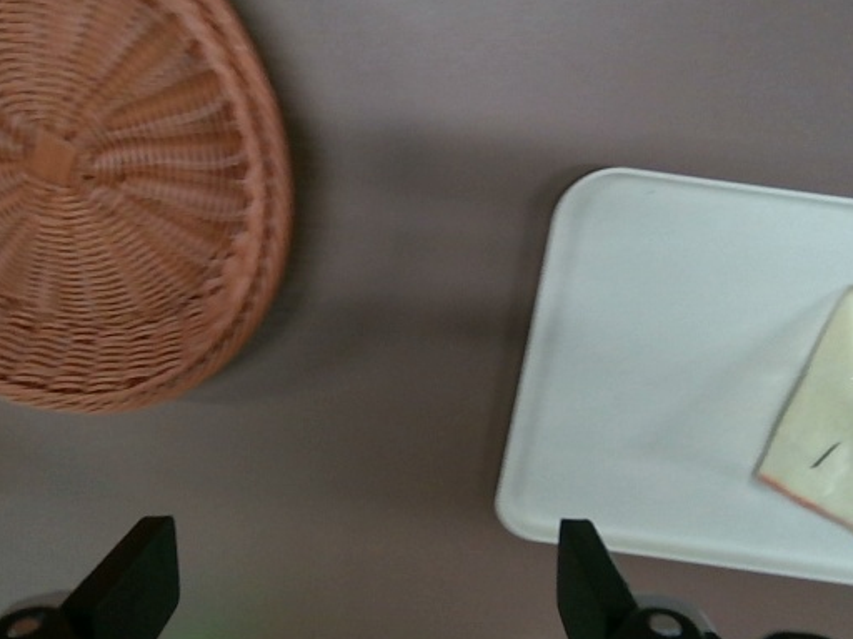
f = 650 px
From the wrist cam's point of view, where is the reddish-brown wicker basket at (67, 158) relative to the gripper's aim, horizontally and vertically, in m? Format: JSON Use signs: + is right and down.
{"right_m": -0.190, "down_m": -0.108}
Please find the distance between the cream tray at (650, 345) and the gripper's fingertips. [m] Format: JSON
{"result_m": 0.288}
How far does the hand need to go straight ahead to be even with the reddish-brown wicker basket at (67, 158), in m? Format: JSON
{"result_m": 0.228}
